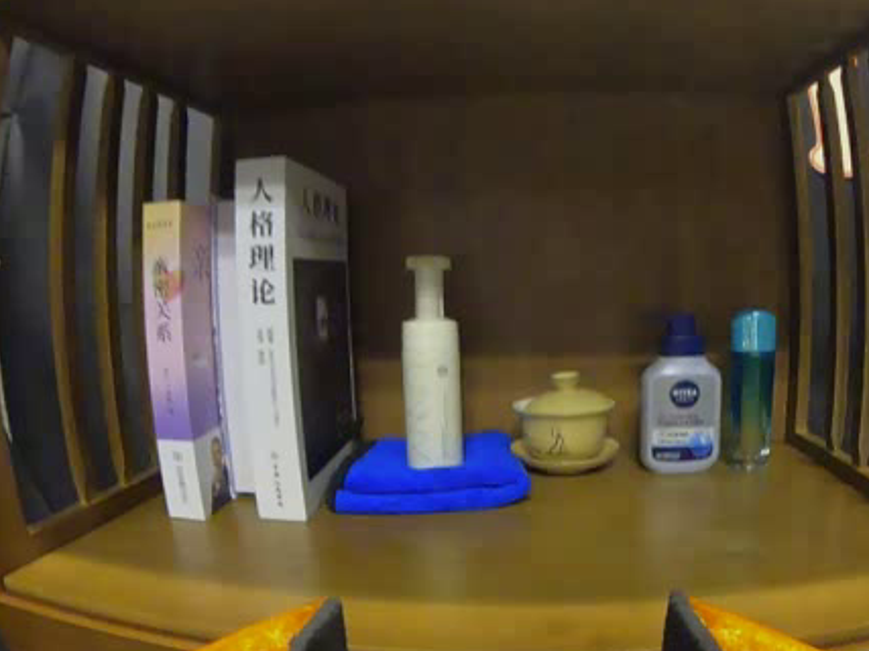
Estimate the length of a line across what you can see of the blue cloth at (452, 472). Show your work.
True size ≈ 12.2 cm
Endpoints: (343, 479), (523, 468)
Size in pixels = √((523 - 343)² + (479 - 468)²) = 180 px
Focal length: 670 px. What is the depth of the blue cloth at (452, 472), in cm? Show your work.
Distance from the camera = focal length · true size / size in pixels = 670 · 12.2 / 180 = 45.4 cm
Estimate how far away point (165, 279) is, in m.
0.378
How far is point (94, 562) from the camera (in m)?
0.310
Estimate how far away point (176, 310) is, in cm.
37.9
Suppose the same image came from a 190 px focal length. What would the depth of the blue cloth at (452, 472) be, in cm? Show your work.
Distance from the camera = focal length · true size / size in pixels = 190 · 12.2 / 180 = 12.9 cm
